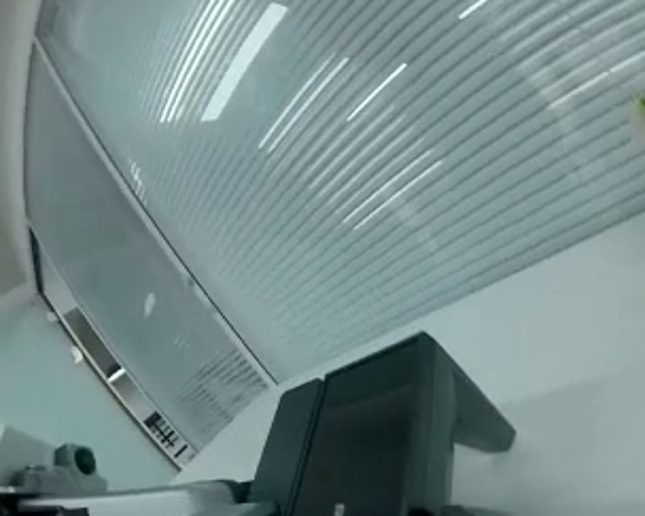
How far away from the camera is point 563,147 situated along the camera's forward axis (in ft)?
1.210

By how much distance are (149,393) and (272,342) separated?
101.1 centimetres

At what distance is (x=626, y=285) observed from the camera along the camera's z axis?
21.7 centimetres

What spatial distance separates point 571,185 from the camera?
0.374 meters

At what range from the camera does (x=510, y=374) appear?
23.3cm

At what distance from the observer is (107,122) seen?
833mm

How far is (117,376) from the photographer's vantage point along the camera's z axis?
202.9 cm

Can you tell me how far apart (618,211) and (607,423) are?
1.183ft

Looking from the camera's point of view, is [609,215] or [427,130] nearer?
[609,215]

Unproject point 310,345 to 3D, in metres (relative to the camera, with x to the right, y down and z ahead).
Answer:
(-0.028, 0.193, 0.705)

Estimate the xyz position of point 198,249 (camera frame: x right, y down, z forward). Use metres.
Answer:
(-0.307, -0.029, 0.798)

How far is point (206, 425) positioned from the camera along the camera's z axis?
3.758 feet

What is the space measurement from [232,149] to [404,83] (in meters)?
0.349

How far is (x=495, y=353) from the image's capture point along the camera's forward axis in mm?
281

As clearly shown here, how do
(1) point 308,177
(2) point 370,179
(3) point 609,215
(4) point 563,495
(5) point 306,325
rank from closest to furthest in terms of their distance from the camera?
(4) point 563,495
(3) point 609,215
(2) point 370,179
(1) point 308,177
(5) point 306,325

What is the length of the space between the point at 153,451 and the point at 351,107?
2.408 metres

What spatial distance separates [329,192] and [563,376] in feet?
1.519

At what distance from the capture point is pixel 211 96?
63.6cm

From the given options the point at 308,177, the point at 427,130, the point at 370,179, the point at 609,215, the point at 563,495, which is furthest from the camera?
the point at 308,177

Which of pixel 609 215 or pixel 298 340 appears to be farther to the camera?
pixel 298 340

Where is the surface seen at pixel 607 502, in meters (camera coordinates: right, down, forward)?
(0.125, 0.097, 0.080)

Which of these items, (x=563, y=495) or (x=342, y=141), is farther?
(x=342, y=141)

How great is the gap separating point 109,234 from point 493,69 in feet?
3.675
